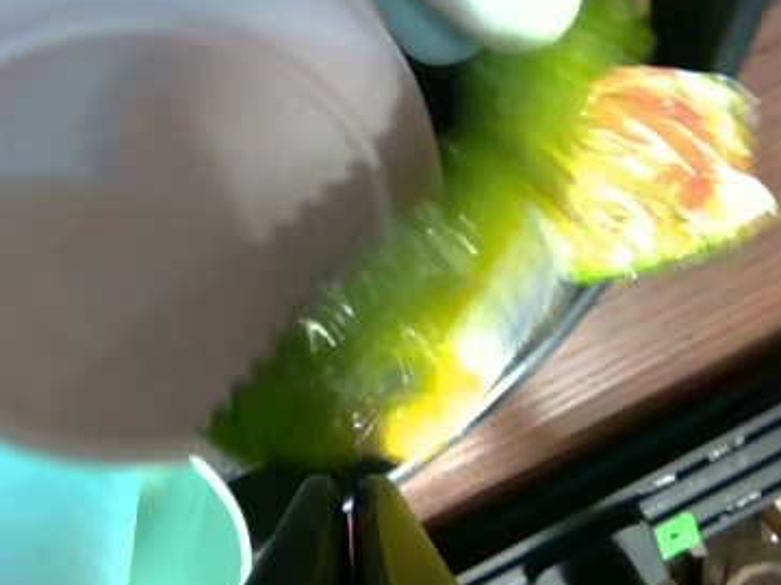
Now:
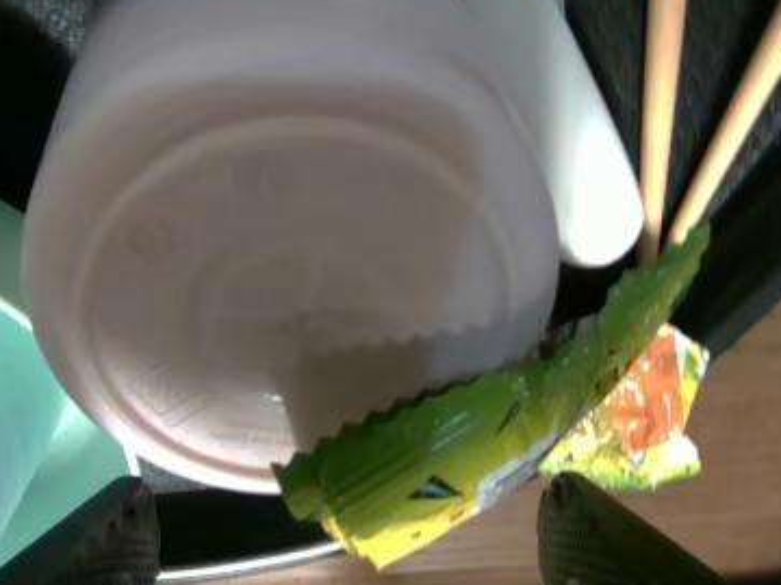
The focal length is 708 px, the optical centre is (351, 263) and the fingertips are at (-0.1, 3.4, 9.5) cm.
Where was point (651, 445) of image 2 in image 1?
[706, 198]
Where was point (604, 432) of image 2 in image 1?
[652, 206]
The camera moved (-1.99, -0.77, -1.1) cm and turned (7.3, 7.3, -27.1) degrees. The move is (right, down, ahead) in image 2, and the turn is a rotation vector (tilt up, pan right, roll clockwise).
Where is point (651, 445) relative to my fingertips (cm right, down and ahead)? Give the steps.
Same point in image 1: (706, 198)
Lens distortion: small
Corrected for the turn = (706, 198) rotated by (-7.3, -7.3, 27.1) degrees = (576, 427)
Disparity in x = 576 − 651 = -75 px
Pixels from centre = 576 − 351 = 225 px
Depth = (focal length × move right − pixels from centre × move ahead) / disparity = (708 × (-1.99) − 225 × (-1.1)) / (-75) = (-1408.92 − (-247.5)) / (-75) = -1161.42 / (-75) = 15.5 cm
Right of the camera = (x − centre x) × depth / focal length = (651 − 351) × 15.5 / 708 = 6.6 cm
Down from the camera = (y − centre y) × depth / focal length = (445 − 263) × 15.5 / 708 = 4.0 cm
From the fingertips = (right, down, depth) − fingertips = (6.6, 4.0, 15.5) − (-0.1, 3.4, 9.5) = (6.7, 0.6, 6.0) cm
Between the fingers? no
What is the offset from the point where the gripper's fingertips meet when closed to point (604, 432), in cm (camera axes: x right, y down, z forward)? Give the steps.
Same point in image 1: (652, 206)
Lens distortion: small
Corrected for the turn = (652, 206) rotated by (-7.3, -7.3, 27.1) degrees = (528, 412)
Disparity in x = 528 − 604 = -76 px
Pixels from centre = 528 − 351 = 177 px
Depth = (focal length × move right − pixels from centre × move ahead) / disparity = (708 × (-1.99) − 177 × (-1.1)) / (-76) = (-1408.92 − (-194.7)) / (-76) = -1214.22 / (-76) = 16.0 cm
Right of the camera = (x − centre x) × depth / focal length = (604 − 351) × 16.0 / 708 = 5.7 cm
Down from the camera = (y − centre y) × depth / focal length = (432 − 263) × 16.0 / 708 = 3.8 cm
From the fingertips = (right, down, depth) − fingertips = (5.7, 3.8, 16.0) − (-0.1, 3.4, 9.5) = (5.8, 0.4, 6.5) cm
Between the fingers? no
